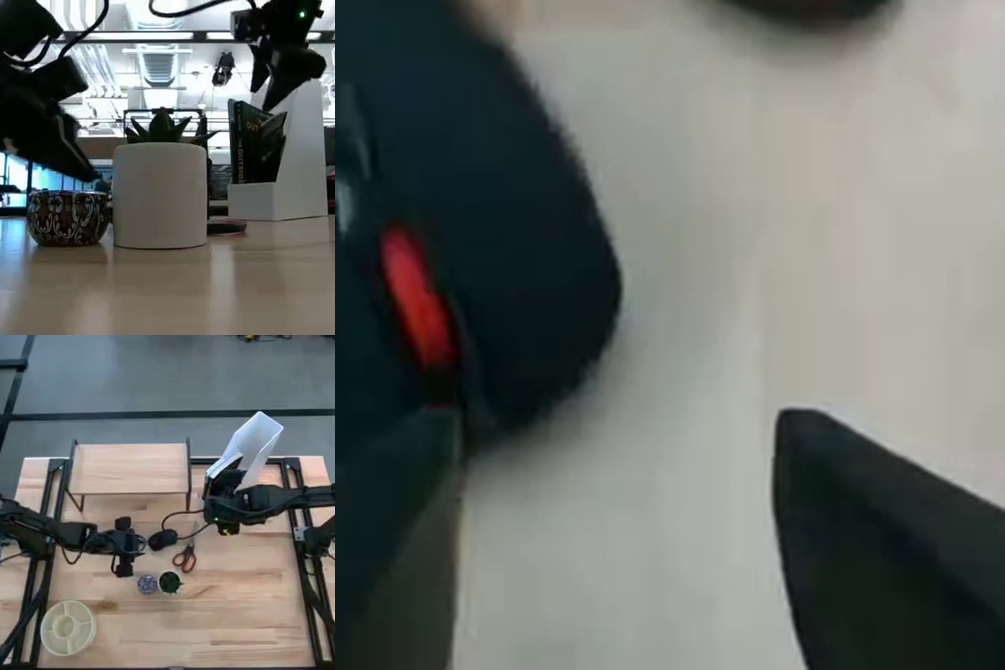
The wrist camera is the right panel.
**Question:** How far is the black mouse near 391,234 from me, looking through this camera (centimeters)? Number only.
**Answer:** 15.2

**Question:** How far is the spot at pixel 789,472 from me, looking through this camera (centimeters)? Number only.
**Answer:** 10.3

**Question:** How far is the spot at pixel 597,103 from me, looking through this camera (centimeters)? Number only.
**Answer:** 19.9

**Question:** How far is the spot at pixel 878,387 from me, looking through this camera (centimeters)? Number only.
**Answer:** 17.7

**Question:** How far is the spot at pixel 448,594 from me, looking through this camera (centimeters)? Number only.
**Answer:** 9.4

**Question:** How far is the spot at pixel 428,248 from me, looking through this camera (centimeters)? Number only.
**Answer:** 15.2

